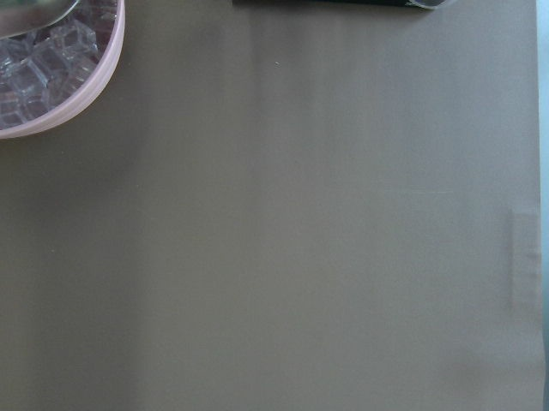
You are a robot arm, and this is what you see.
Q: checking depth order, point [496, 310] or point [27, 238] nearer the camera?
A: Point [27, 238].
Q: Quick one: depth of point [418, 195] in cm?
A: About 39.5cm.
Q: Looking at this photo, what's the depth of point [240, 339] in cm?
A: About 36.8cm.
Q: Need depth of point [470, 128] from the camera. [cm]
A: About 40.4cm.
Q: In this picture, how far from the camera is point [161, 260] in cm?
A: About 36.1cm.
Q: What's the camera's distance to point [489, 236] in cm?
A: About 40.4cm.
Q: How far is point [489, 236] located from point [470, 128] in cm?
A: About 11.3cm.
